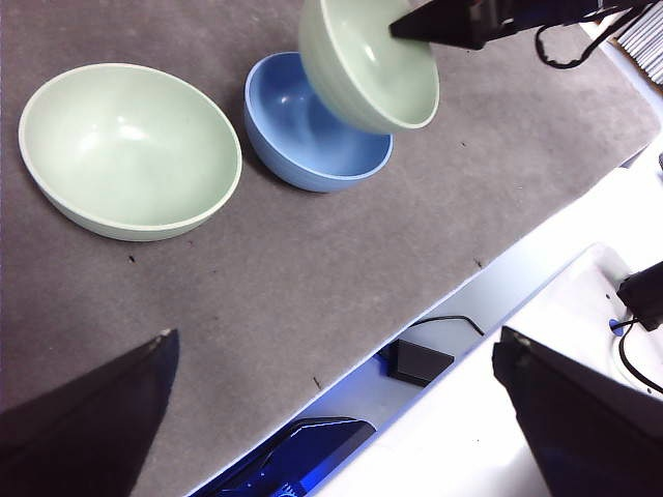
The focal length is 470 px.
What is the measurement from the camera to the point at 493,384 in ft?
1.341

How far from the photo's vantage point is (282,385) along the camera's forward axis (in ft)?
1.084

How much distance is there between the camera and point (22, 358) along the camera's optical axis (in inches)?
10.93

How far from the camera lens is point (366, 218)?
445 mm

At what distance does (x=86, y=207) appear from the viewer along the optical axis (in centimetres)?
32.9

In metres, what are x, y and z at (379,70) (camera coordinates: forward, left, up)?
(0.428, -0.037, 0.162)

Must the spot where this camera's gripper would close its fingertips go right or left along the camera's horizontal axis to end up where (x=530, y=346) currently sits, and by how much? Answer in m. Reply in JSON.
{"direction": "right", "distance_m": 0.040}

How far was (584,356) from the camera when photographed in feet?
1.543

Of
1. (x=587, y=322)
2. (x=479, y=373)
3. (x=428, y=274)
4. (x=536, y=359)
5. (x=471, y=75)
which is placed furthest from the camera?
(x=471, y=75)

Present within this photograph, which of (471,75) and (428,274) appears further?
(471,75)

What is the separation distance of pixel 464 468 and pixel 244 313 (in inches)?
12.13

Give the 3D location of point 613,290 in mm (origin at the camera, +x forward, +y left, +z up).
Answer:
(538, -312, -47)

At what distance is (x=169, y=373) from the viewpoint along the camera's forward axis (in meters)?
0.106

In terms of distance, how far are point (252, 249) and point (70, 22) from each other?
256 millimetres

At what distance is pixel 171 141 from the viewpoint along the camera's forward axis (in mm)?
373

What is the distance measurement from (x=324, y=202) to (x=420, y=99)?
0.401 feet

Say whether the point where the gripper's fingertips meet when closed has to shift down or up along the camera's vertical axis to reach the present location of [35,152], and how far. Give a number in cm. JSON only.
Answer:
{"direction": "up", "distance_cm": 8.7}

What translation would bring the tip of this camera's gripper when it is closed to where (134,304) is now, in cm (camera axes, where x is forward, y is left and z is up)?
(18.5, 13.8, -1.1)

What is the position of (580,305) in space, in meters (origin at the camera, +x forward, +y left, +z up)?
(0.505, -0.258, -0.061)

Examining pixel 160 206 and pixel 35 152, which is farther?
pixel 160 206

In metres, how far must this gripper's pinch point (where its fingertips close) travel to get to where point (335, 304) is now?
0.252

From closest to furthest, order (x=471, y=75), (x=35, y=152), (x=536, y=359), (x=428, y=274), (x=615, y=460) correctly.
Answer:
(x=615, y=460), (x=536, y=359), (x=35, y=152), (x=428, y=274), (x=471, y=75)

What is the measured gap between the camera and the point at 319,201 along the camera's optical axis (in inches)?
16.96

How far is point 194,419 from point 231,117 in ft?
0.874

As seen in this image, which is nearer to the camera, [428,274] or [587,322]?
[428,274]

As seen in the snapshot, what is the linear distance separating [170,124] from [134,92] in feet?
0.109

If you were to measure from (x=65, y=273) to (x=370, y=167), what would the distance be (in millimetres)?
245
